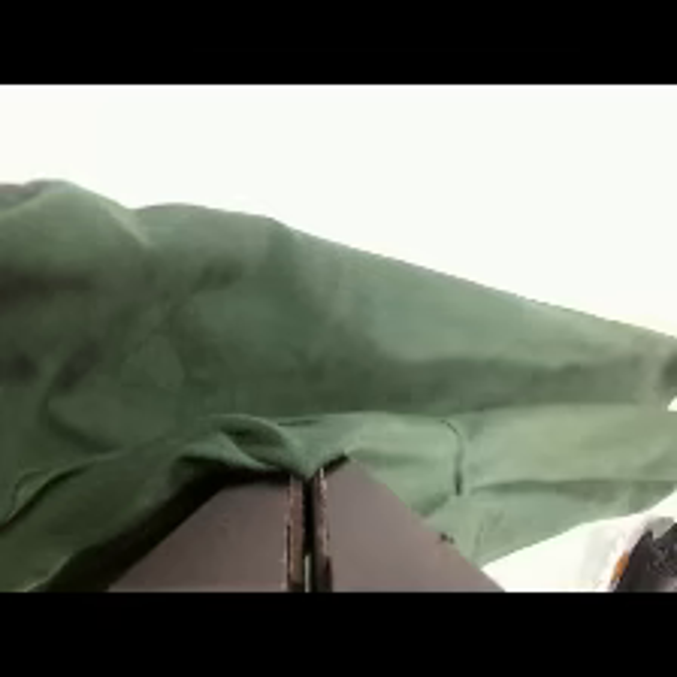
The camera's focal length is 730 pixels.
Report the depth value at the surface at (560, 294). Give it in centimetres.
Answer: 40.3 centimetres
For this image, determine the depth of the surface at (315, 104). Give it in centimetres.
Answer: 23.1 centimetres
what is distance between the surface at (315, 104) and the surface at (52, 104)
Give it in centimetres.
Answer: 8.9 centimetres
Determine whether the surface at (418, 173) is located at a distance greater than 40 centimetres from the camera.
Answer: no
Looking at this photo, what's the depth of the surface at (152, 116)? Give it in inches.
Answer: 7.5 inches
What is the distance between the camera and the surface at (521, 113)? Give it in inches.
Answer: 12.6 inches
